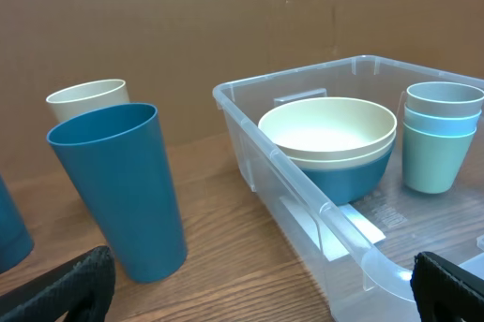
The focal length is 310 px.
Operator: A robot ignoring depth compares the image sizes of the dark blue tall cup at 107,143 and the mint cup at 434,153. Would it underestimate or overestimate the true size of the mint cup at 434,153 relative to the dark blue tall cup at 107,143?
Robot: Underestimate.
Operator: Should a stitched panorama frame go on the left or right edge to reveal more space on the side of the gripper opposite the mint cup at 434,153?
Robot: Left.
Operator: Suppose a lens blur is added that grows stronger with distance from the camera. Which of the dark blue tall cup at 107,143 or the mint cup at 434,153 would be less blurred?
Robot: The dark blue tall cup.
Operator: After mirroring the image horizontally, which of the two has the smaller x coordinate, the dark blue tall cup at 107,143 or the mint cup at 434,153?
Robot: The mint cup.
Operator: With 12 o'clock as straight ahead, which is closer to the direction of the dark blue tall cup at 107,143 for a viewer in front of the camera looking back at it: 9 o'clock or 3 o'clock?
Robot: 3 o'clock.
